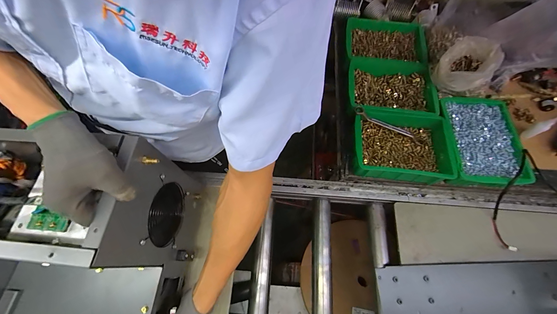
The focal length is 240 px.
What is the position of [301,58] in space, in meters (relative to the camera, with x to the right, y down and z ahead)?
(0.018, -0.078, 0.188)

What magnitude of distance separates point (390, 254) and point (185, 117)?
57.0 cm

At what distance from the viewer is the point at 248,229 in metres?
0.359

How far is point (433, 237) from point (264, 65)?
25.23 inches

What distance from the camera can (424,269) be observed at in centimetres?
57.1

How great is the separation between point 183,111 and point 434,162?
2.126 feet

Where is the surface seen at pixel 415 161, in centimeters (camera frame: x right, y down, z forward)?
(37.6, 1.3, 65.3)

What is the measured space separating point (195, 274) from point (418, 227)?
56.2 centimetres

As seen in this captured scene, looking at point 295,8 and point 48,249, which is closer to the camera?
point 295,8

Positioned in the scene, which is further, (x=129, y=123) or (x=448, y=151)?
(x=448, y=151)

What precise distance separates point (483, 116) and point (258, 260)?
0.721 meters

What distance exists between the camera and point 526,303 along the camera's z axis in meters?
0.552

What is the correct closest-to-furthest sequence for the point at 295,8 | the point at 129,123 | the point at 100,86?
the point at 295,8 < the point at 100,86 < the point at 129,123

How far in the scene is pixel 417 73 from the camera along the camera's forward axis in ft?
2.333

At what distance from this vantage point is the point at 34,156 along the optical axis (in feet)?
1.561

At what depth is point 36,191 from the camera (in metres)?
0.390

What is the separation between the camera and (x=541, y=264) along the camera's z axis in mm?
585

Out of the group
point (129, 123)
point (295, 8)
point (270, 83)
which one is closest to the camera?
point (295, 8)

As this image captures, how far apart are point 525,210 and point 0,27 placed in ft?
3.367

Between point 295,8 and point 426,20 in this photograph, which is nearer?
point 295,8

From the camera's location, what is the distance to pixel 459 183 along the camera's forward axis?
650 millimetres

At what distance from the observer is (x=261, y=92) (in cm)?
20.5

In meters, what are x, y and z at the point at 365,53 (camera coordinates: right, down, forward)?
(0.283, -0.335, 0.772)
